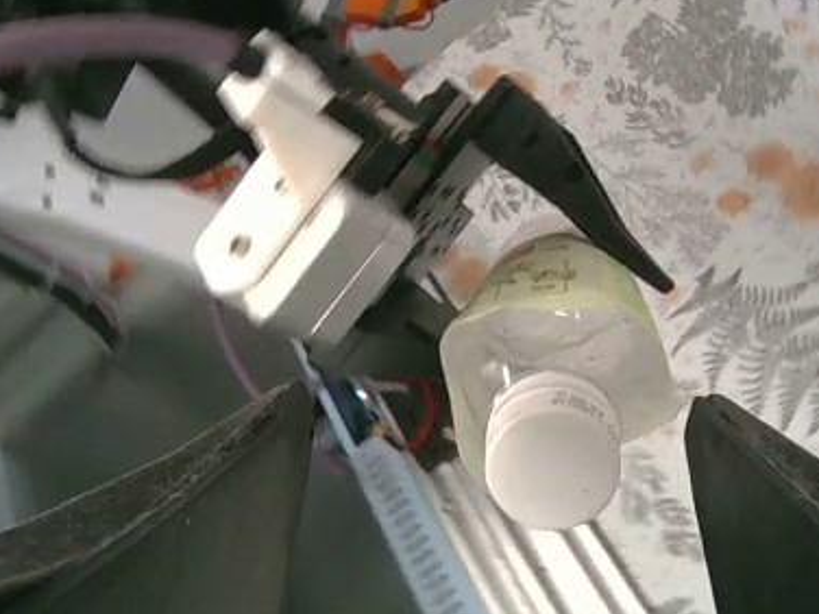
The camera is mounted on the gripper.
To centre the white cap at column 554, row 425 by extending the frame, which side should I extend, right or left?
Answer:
right
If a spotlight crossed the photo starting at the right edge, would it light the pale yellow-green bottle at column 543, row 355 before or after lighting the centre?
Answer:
before
